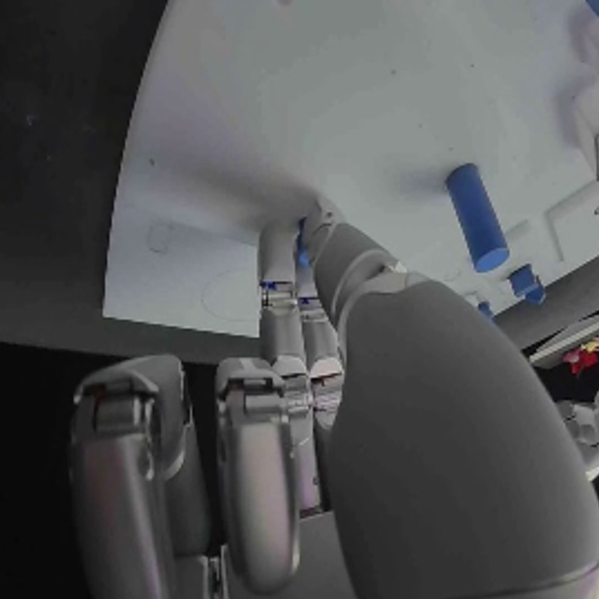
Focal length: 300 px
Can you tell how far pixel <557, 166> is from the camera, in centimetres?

It's 12.6 cm away.

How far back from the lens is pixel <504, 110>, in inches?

Looks like 3.9 in.

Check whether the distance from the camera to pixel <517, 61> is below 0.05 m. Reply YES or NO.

NO

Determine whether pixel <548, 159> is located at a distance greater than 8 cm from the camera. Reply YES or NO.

YES

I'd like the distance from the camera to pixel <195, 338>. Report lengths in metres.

Approximately 0.235 m.

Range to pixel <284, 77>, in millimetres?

Around 83 mm.

